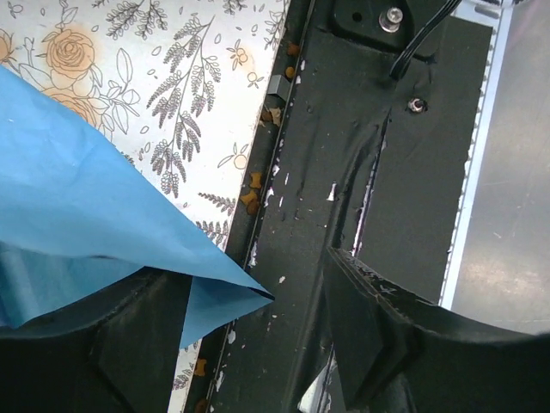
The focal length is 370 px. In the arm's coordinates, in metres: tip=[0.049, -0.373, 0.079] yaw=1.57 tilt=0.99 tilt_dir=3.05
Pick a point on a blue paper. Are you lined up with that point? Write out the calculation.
Blue paper: at (14, 174)
Going straight down, the gripper lands at: (243, 254)
Gap right in the picture: about -0.080 m
Gap up in the picture: about 0.025 m
Picture right, in the arm's axes = (cos(yaw), sin(yaw)) = (cos(1.57), sin(1.57)) = (0.001, 1.000)
Picture up, in the arm's axes = (-sin(yaw), cos(yaw)) = (-1.000, 0.001)
Move = gap right * picture right + gap up * picture up = -0.080 * (0.001, 1.000) + 0.025 * (-1.000, 0.001) = (-0.025, -0.080) m
New position = tip + move = (0.049, -0.373) + (-0.025, -0.080) = (0.024, -0.453) m
Distance to move = sqrt((-0.025)^2 + (-0.080)^2) = 0.084 m
Lined up (within 0.02 m)? 0.084 >= 0.02, so no
